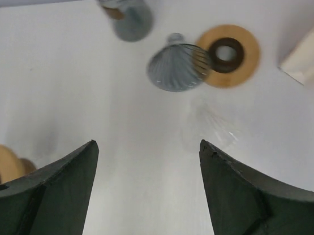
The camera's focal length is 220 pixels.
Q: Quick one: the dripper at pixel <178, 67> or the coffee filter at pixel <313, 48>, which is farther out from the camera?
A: the dripper
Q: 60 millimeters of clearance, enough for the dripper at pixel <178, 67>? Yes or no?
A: no
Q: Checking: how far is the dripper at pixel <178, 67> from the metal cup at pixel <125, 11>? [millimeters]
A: 135 millimeters
